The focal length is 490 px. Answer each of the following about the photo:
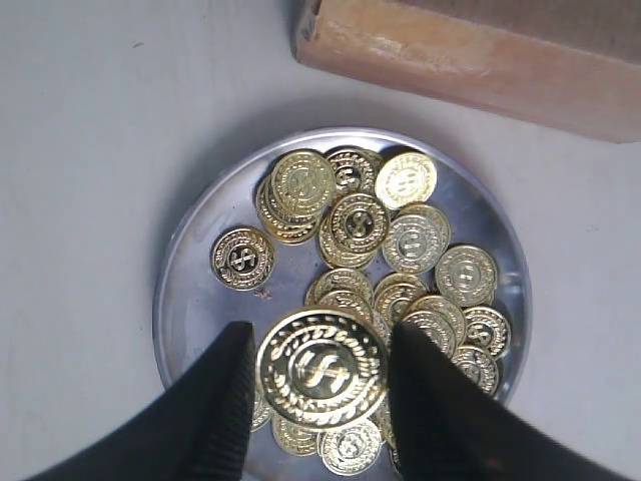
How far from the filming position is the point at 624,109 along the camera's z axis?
218mm

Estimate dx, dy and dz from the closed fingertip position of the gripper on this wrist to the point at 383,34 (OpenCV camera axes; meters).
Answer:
(0.023, -0.106, 0.071)

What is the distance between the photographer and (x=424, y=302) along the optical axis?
26.9cm

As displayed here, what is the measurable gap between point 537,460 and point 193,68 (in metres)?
0.244

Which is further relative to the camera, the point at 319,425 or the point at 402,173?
the point at 402,173

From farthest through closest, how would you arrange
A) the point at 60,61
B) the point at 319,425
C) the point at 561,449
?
the point at 60,61 > the point at 319,425 > the point at 561,449

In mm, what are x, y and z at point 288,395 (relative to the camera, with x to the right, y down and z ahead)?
(-7, 43, 122)

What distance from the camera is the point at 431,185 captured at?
267mm

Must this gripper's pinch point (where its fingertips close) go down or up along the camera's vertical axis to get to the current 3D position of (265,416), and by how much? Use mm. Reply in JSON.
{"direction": "down", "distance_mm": 71}

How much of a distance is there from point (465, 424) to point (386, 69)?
0.191 metres

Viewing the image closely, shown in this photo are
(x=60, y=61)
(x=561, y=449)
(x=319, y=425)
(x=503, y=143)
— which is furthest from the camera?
(x=503, y=143)

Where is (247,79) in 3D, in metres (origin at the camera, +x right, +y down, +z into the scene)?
(-0.038, -0.076, 0.264)

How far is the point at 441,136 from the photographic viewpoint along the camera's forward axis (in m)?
0.276

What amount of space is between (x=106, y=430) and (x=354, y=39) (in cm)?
23.3

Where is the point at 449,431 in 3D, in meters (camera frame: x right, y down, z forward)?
(0.019, 0.031, 0.074)

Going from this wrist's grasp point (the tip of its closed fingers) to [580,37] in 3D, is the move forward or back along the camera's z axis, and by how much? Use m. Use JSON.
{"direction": "forward", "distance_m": 0.051}

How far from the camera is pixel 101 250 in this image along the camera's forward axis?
26.1cm

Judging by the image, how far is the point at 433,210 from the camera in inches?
10.64

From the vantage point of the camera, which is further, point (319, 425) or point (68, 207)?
point (68, 207)

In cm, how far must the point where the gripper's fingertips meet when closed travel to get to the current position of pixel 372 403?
1.6

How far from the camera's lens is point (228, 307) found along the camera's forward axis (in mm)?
267

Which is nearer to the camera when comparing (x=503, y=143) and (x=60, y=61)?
(x=60, y=61)

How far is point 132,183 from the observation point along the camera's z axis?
0.855ft

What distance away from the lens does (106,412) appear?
0.868 feet

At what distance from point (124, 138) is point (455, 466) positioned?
23.7cm

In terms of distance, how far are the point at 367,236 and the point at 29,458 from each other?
0.698ft

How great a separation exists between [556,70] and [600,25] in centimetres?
2.2
